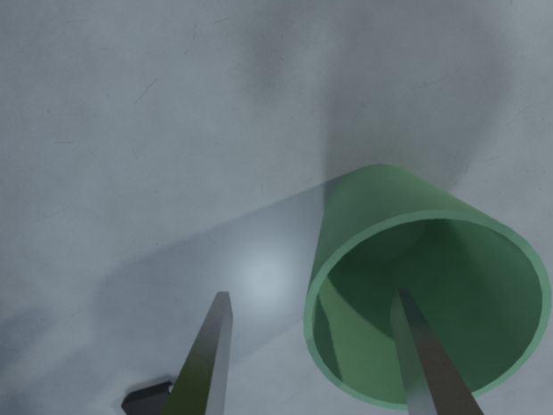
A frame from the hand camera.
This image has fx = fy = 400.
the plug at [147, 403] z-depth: 27 cm
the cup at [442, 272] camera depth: 19 cm
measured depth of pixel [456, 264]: 18 cm
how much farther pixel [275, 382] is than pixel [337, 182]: 6 cm
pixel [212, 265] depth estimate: 24 cm
